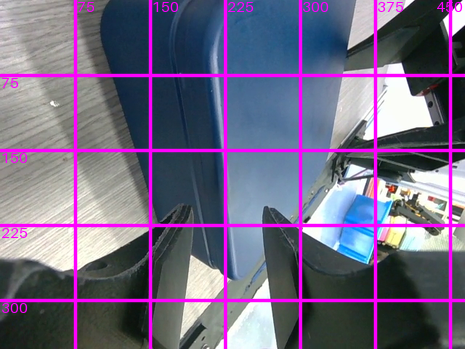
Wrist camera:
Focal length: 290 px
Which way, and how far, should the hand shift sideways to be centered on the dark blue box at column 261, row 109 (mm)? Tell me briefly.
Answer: It's 20 millimetres right.
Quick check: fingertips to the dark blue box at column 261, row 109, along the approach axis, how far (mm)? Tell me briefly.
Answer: 48 millimetres in the pointing direction.
